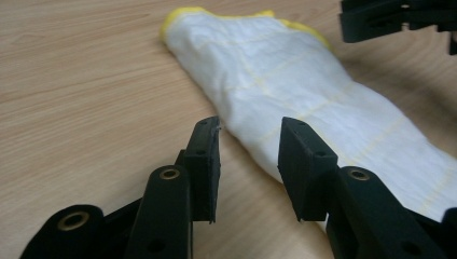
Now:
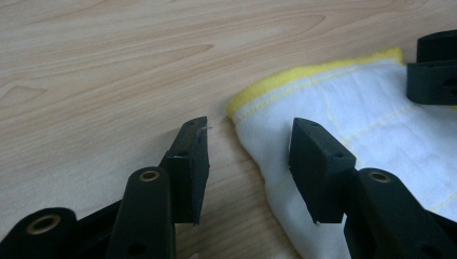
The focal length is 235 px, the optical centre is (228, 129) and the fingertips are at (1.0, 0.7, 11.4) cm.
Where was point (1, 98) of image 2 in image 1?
[16, 40]
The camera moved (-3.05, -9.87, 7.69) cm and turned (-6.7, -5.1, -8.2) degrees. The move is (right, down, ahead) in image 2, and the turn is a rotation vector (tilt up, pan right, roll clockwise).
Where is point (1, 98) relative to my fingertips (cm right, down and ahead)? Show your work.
Same point in image 1: (16, 40)
Lens distortion: small
Without the rotation = (16, 40) rotated by (6.7, 5.1, 8.2) degrees = (57, -13)
Shift in y = -13 - 98 = -111 px
Pixels from centre = -13 - 129 = -142 px
Depth = (focal length · move down - pixels from centre · move ahead) / shift = (235 · (-9.87) - (-142) · 7.69) / (-111) = (-2319.45 - (-1091.98)) / (-111) = -1227.47 / (-111) = 11.1 cm
Right of the camera = (x - centre x) · depth / focal length = (1 - 228) · 11.1 / 235 = -10.7 cm
Down from the camera = (y - centre y) · depth / focal length = (98 - 129) · 11.1 / 235 = -1.5 cm
Offset = (right, down, depth) - fingertips = (-10.7, -1.5, 11.1) - (1.0, 0.7, 11.4) = (-11.7, -2.2, -0.3) cm
Between the fingers? no
